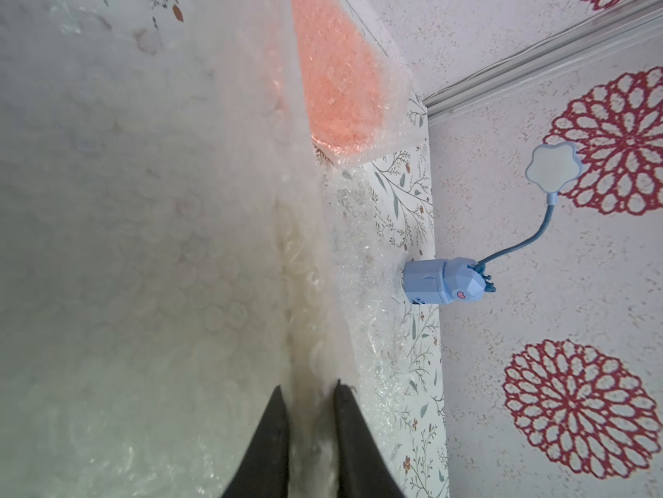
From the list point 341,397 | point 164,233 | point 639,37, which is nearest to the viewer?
point 341,397

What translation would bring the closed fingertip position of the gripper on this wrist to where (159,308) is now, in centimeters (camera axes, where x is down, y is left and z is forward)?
(-1.6, 9.8, 6.5)

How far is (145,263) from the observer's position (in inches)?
6.22

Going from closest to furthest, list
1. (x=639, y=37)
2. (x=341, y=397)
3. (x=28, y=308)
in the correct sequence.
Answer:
(x=341, y=397) < (x=28, y=308) < (x=639, y=37)

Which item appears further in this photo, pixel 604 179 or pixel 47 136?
pixel 604 179

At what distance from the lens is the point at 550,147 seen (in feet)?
1.474

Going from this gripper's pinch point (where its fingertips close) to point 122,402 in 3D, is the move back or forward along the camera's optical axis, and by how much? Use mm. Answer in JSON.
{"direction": "forward", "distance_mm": 47}

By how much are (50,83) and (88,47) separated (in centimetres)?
3.1

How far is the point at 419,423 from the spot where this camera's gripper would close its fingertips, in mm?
389

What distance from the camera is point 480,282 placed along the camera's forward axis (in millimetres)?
370

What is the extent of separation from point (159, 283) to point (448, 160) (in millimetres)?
566

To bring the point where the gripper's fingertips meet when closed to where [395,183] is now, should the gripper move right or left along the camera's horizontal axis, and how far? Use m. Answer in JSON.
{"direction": "right", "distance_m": 0.102}

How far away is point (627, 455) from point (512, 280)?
24.5 centimetres

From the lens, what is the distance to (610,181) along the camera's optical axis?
440mm

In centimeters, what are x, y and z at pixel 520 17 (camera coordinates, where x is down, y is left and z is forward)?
(-33.7, -29.3, 45.0)

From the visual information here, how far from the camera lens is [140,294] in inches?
6.06

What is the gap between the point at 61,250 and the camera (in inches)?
5.11

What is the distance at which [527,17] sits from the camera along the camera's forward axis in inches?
17.73

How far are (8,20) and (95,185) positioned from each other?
0.079 meters

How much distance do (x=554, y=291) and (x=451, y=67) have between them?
0.403 m

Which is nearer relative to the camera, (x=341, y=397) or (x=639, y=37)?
(x=341, y=397)

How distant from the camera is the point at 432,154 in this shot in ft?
1.951

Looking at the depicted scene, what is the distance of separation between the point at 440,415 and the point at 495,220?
328 mm

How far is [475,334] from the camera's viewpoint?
0.515 meters

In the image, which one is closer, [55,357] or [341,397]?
[341,397]

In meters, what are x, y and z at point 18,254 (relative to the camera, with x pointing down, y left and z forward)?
(0.002, 0.145, 0.118)

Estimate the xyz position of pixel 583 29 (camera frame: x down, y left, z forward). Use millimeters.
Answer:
(-308, -377, 441)
